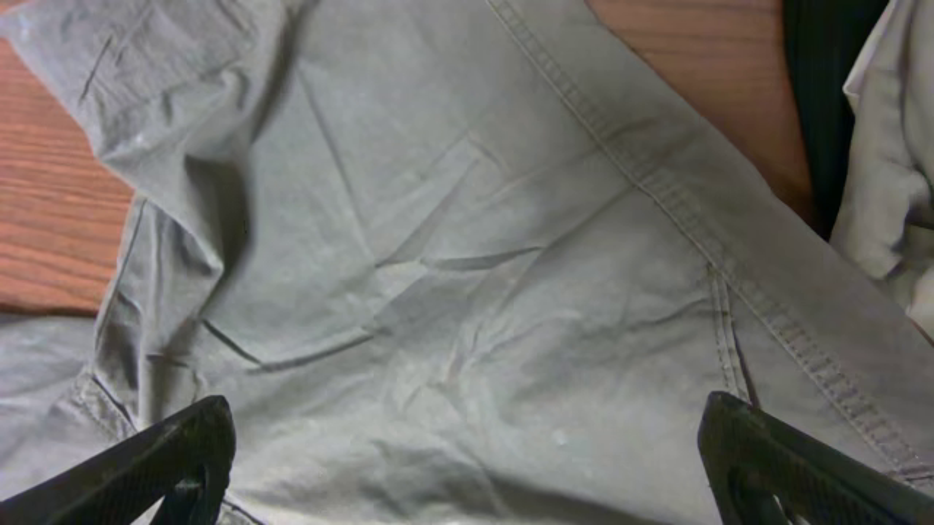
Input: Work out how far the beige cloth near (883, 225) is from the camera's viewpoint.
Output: 19.5 cm
